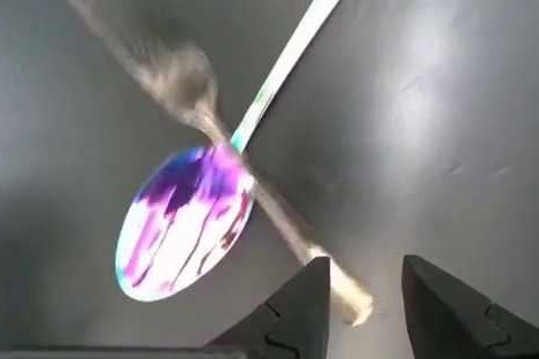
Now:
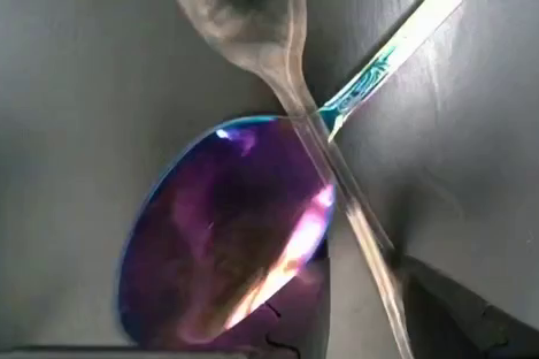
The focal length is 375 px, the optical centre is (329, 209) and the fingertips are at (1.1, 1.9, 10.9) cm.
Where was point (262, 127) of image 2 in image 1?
[199, 151]
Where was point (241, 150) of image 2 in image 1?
[187, 169]
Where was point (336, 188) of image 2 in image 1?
[251, 183]
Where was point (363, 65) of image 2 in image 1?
[254, 101]
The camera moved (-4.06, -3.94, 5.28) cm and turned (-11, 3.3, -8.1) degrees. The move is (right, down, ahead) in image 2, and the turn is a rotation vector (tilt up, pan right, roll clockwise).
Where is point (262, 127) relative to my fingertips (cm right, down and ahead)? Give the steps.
In image 1: (199, 151)
Lens distortion: small
With the camera's turn undone = (199, 151) rotated by (11, -3.3, 8.1) degrees = (182, 51)
Parallax in x = 182 - 262 = -80 px
Pixels from centre = 182 - 329 = -147 px
Depth = (focal length * move right - pixels from centre * move ahead) / parallax = (375 * (-4.06) - (-147) * 5.28) / (-80) = (-1522.5 - (-776.16)) / (-80) = -746.34 / (-80) = 9.3 cm
Right of the camera = (x - centre x) * depth / focal length = (262 - 329) * 9.3 / 375 = -1.7 cm
Down from the camera = (y - centre y) * depth / focal length = (127 - 209) * 9.3 / 375 = -2.0 cm
From the fingertips = (right, down, depth) - fingertips = (-1.7, -2.0, 9.3) - (1.1, 1.9, 10.9) = (-2.8, -3.9, -1.6) cm
Between the fingers? no
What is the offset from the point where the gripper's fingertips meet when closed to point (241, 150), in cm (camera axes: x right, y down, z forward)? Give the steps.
In image 1: (187, 169)
Lens distortion: small
With the camera's turn undone = (187, 169) rotated by (11, -3.3, 8.1) degrees = (167, 69)
Parallax in y = 69 - 150 = -81 px
Pixels from centre = 69 - 209 = -140 px
Depth = (focal length * move down - pixels from centre * move ahead) / parallax = (375 * (-3.94) - (-140) * 5.28) / (-81) = (-1477.5 - (-739.2)) / (-81) = -738.3 / (-81) = 9.1 cm
Right of the camera = (x - centre x) * depth / focal length = (241 - 329) * 9.1 / 375 = -2.1 cm
Down from the camera = (y - centre y) * depth / focal length = (150 - 209) * 9.1 / 375 = -1.4 cm
From the fingertips = (right, down, depth) - fingertips = (-2.1, -1.4, 9.1) - (1.1, 1.9, 10.9) = (-3.2, -3.3, -1.8) cm
Between the fingers? no
